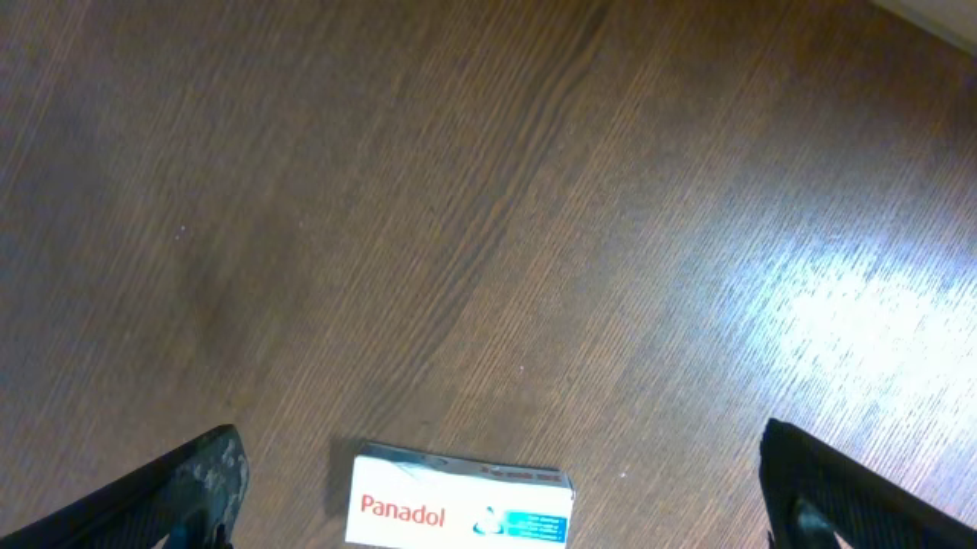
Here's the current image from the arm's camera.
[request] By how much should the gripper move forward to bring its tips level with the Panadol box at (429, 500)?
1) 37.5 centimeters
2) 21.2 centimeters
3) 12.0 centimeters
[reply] 3
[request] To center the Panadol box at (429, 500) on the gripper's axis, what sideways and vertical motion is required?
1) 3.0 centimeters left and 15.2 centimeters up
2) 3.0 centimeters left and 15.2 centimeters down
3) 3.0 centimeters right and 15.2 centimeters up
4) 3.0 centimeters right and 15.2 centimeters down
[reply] 2
